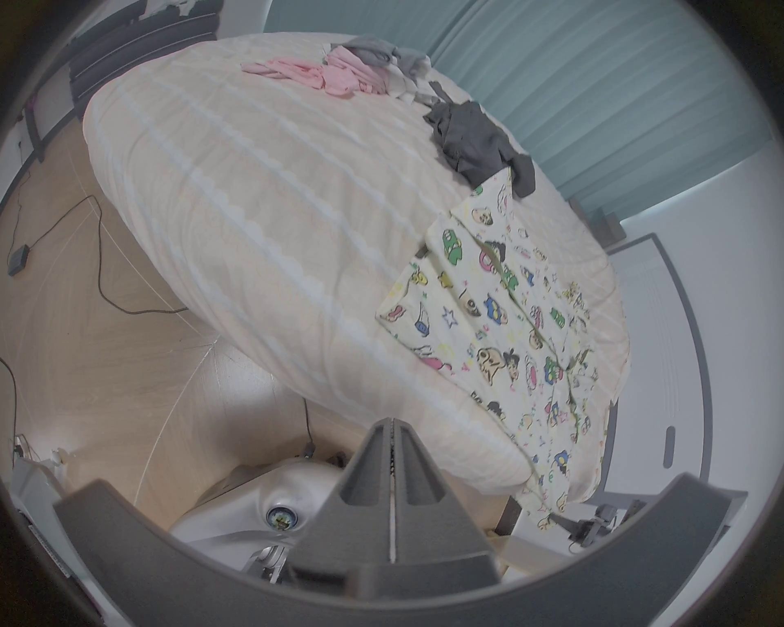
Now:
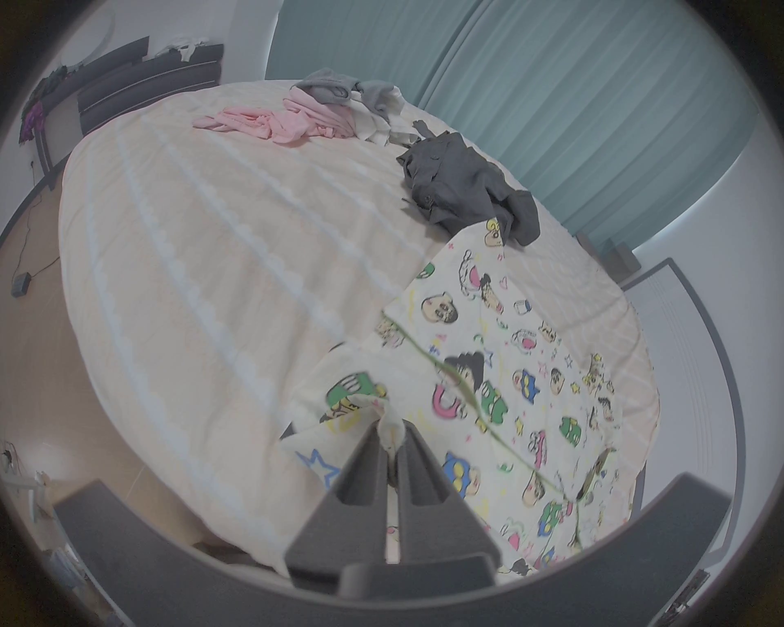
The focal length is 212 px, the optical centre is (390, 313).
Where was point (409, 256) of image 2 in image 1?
[445, 192]
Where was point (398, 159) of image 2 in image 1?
[425, 118]
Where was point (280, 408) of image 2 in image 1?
[386, 269]
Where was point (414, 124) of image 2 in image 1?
[431, 85]
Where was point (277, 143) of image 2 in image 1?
[330, 94]
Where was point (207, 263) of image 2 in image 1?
[313, 176]
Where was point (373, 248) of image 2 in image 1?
[421, 183]
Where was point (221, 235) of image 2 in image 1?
[316, 158]
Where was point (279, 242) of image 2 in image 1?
[361, 169]
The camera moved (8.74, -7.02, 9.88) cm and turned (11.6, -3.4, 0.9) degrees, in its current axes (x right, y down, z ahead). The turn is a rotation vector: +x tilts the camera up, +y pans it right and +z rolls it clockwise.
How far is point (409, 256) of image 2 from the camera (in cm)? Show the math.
In image 1: (445, 192)
Lens distortion: too large to triangulate
Depth ≈ 25.8 cm
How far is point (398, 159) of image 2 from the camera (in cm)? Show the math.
In image 1: (425, 118)
Lens distortion: too large to triangulate
Depth ≈ 39.0 cm
